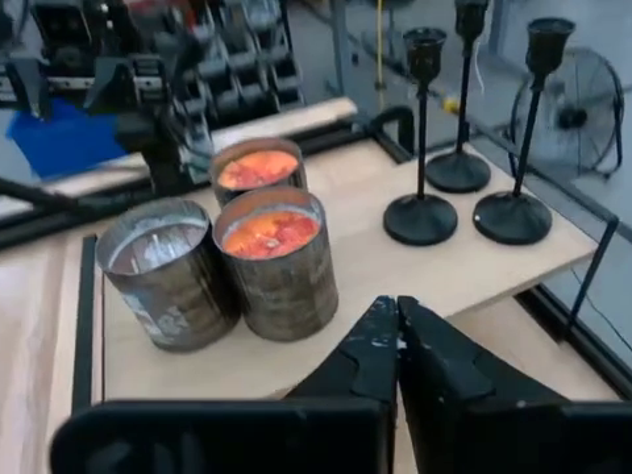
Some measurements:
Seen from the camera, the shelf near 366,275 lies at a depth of 358 mm.
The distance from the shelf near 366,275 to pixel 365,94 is 2638 mm.
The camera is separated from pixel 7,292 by 627 mm.
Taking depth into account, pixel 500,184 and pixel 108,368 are 382 mm apart.
